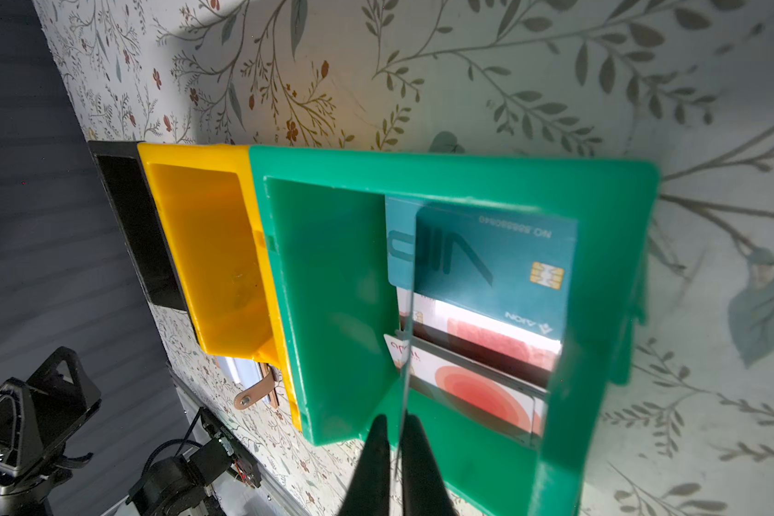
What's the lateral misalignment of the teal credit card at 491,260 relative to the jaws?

Close to 39 millimeters right.

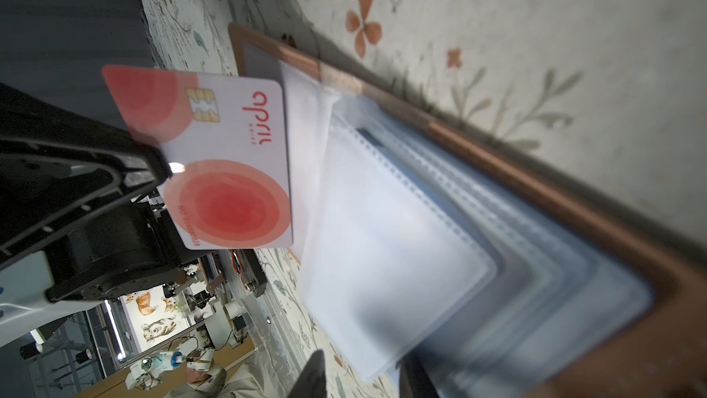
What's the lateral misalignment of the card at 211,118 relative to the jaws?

Close to 58 millimeters left.

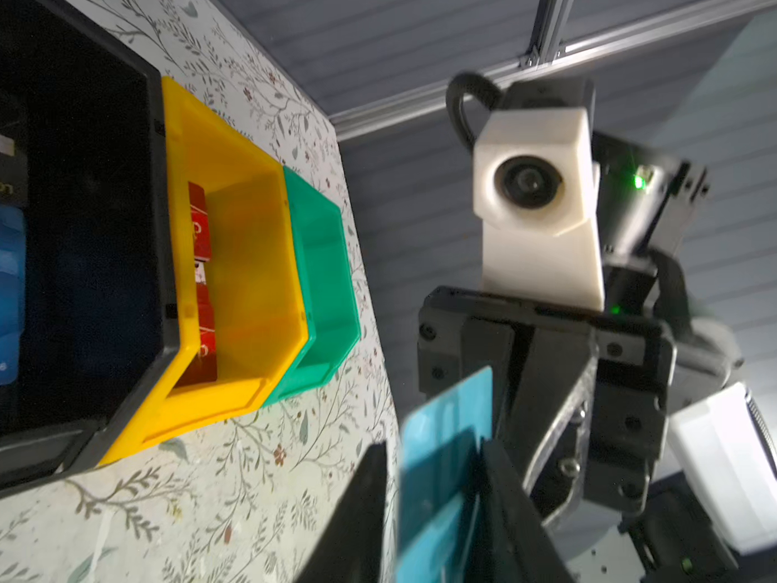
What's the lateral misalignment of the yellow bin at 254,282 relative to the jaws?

Close to 135 millimeters left.

